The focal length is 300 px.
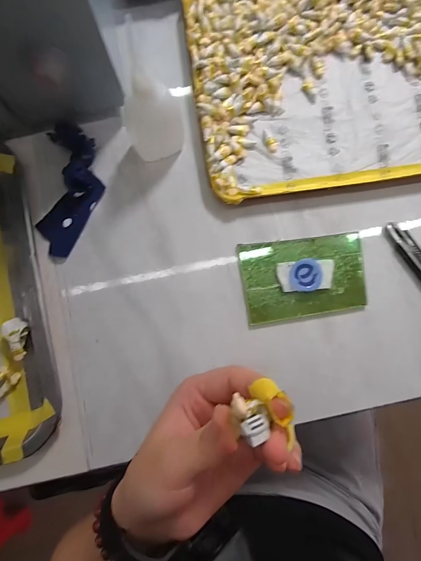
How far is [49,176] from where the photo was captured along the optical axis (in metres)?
0.271

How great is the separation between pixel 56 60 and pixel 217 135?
125mm

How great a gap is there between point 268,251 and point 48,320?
0.187 metres

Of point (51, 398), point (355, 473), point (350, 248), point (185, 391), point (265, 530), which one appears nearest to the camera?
point (185, 391)

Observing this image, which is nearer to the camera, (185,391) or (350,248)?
(185,391)

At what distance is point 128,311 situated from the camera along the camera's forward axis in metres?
0.256

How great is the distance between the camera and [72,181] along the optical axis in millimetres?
249

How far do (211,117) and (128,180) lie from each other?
0.293ft

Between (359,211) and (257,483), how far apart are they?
0.319m

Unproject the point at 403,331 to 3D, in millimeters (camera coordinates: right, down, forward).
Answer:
(164, 43, 259)

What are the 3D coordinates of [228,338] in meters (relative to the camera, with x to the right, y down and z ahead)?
(0.015, 0.049, 0.254)

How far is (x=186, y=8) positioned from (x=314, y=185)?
19.5 centimetres

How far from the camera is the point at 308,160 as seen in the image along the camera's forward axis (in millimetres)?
268

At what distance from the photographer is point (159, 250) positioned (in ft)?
0.854

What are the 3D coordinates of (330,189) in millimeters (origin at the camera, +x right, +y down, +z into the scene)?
(105, -80, 266)

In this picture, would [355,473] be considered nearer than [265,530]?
No

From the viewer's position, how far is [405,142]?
0.267 meters

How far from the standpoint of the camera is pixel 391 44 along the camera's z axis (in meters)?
0.270

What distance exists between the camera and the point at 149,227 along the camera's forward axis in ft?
0.862

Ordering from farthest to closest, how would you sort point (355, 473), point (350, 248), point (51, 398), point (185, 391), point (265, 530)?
point (355, 473) → point (265, 530) → point (350, 248) → point (51, 398) → point (185, 391)

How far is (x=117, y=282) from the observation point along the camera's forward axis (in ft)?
0.846

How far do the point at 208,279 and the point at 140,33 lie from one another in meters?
0.229

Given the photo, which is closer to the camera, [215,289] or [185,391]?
[185,391]
